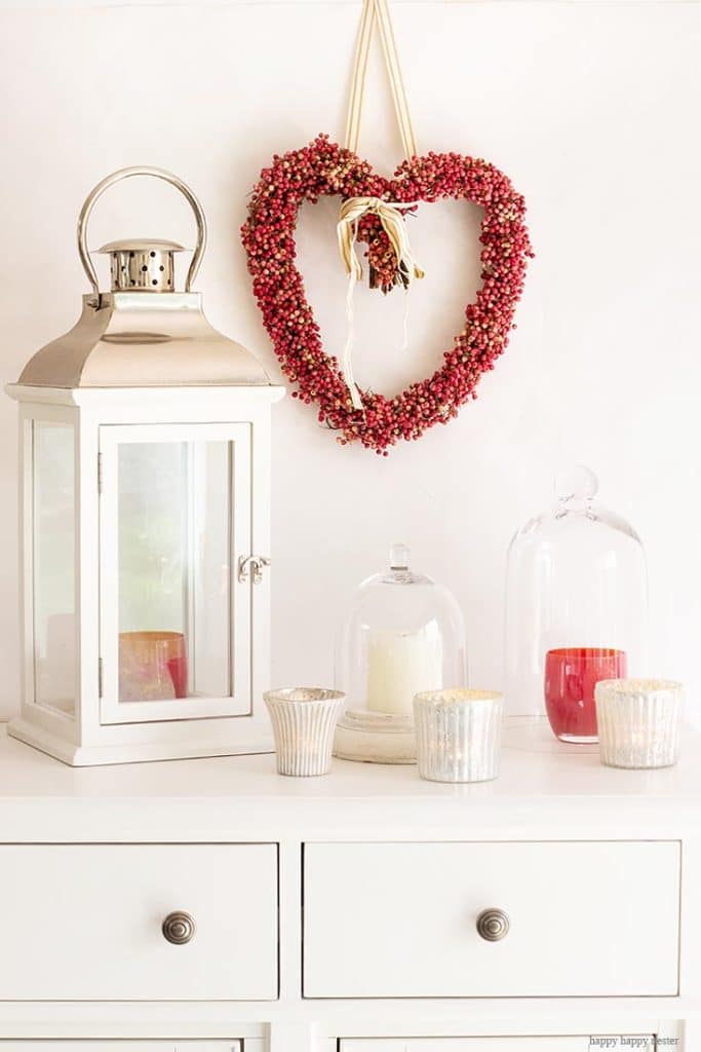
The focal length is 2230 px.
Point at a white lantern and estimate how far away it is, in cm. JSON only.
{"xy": [146, 521], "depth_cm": 184.7}
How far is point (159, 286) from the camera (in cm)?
186.4
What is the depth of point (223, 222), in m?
2.043
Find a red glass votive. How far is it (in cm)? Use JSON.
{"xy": [578, 688], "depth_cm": 190.9}
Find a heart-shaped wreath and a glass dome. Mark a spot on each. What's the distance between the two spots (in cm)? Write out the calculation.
Heart-shaped wreath: at (384, 270), depth ≈ 201.7 cm
Glass dome: at (573, 607), depth ≈ 201.9 cm
Gap across the image ≈ 34.9 cm
Depth gap = 201.9 − 201.7 = 0.2 cm
Straight-line distance = √(gap across the image² + depth gap²) = √(34.9² + 0.2²) = 34.9 cm
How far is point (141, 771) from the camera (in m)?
1.818
